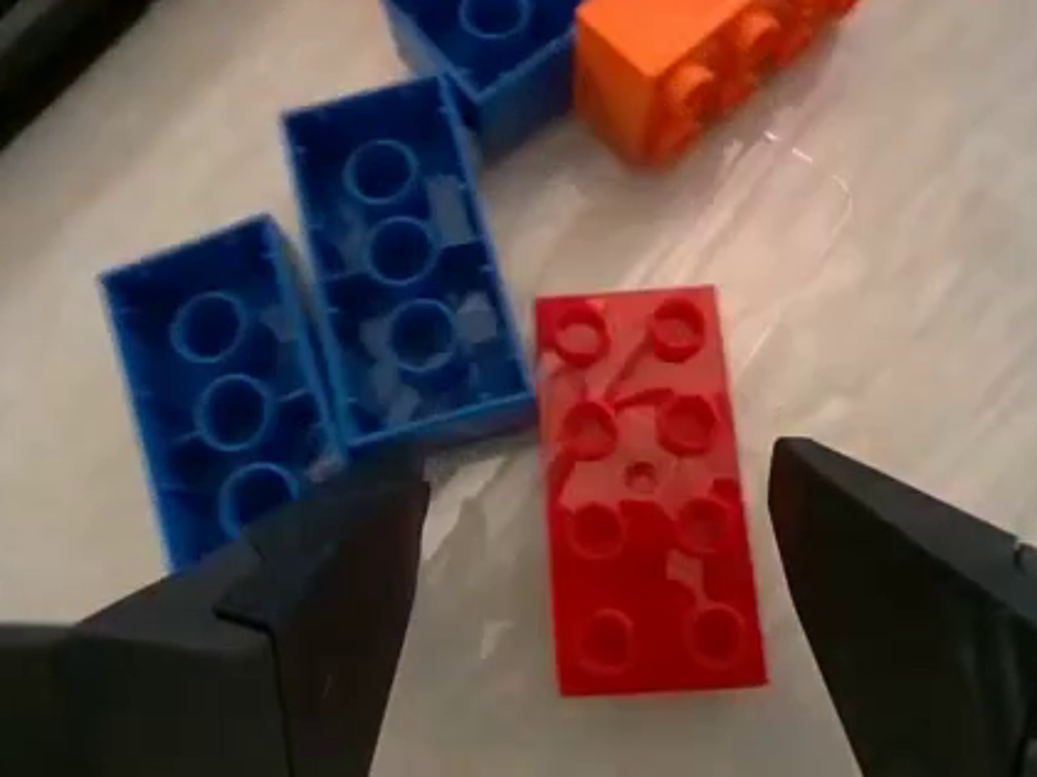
> i need the depth for the orange brick @ 732,23
13.9 cm.
> To grasp the red brick @ 650,482, what opening width is needed?
3.1 cm.
> Give an estimate of the overall length of the red brick @ 650,482.
6.3 cm.
